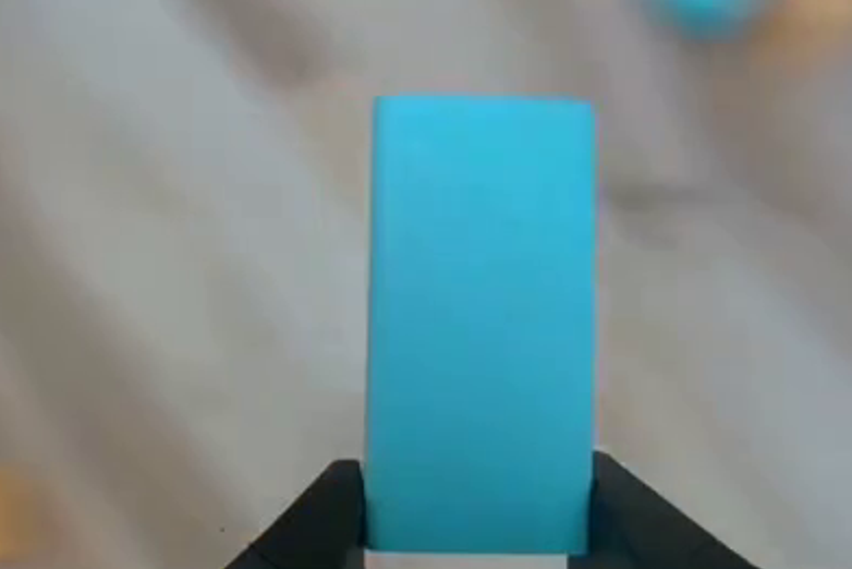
Q1. the light blue block @ 482,291, width
Answer in a sentence.
A1. From the image, the width of the light blue block @ 482,291 is estimated at 1.1 inches.

Q2. What length does the light blue block @ 482,291 have? Answer in a sentence.
A2. In the real world, the longest dimension of the light blue block @ 482,291 is about 2.3 inches.

